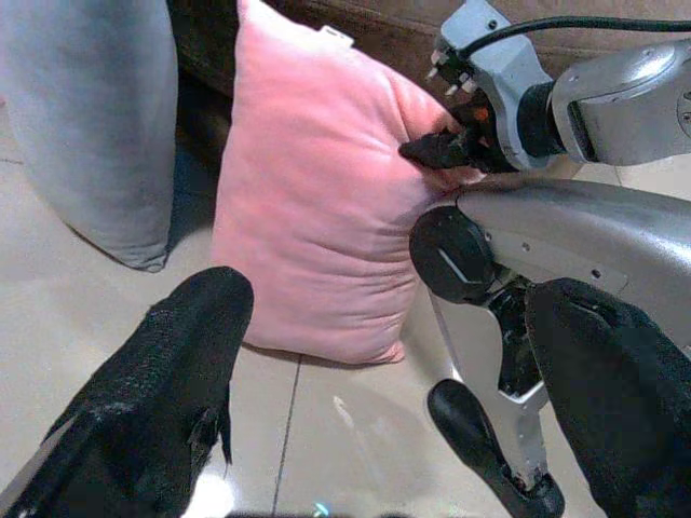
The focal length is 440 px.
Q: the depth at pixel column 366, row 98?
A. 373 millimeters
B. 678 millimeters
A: A
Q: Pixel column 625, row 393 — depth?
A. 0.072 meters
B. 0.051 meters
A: A
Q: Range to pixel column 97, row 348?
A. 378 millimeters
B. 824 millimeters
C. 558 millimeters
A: C
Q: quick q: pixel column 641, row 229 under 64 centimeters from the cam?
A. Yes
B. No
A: A
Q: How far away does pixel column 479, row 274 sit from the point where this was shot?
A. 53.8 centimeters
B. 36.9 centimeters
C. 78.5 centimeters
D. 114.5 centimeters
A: B
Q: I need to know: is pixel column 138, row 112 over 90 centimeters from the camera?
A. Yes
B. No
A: B
